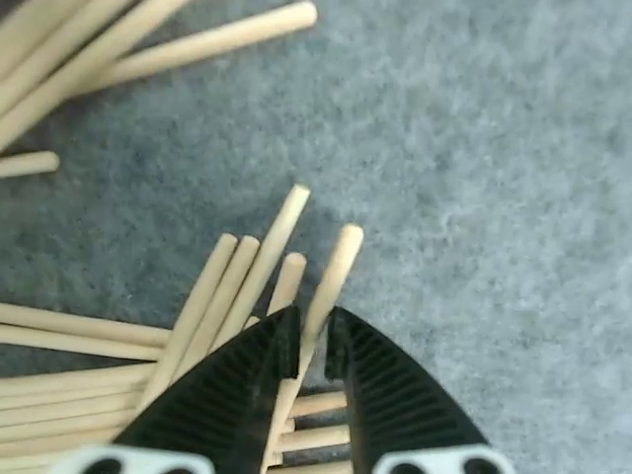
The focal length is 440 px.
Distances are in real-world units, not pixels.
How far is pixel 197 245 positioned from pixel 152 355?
0.119 feet

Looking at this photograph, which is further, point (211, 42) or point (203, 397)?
point (211, 42)

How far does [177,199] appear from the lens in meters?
0.127

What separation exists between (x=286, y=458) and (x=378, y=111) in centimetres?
11.0

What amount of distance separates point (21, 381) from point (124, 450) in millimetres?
93

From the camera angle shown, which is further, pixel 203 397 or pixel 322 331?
pixel 322 331

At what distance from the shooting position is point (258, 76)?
117mm

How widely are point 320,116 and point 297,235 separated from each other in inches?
1.31

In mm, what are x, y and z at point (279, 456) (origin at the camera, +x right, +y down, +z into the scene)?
(-15, 70, 142)

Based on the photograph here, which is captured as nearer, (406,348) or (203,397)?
(203,397)

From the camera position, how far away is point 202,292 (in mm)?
126

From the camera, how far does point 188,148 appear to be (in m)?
0.123

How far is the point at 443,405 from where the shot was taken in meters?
0.088

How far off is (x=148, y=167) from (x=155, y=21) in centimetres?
3.8

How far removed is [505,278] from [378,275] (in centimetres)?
3.4

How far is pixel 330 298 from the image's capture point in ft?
0.409

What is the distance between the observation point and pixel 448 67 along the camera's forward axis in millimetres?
111

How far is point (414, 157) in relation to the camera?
117 millimetres

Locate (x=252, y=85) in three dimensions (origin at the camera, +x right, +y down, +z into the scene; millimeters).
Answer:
(-20, -40, 118)

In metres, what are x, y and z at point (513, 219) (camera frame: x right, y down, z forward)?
(0.049, -0.005, 0.118)

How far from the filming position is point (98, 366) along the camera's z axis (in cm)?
14.1
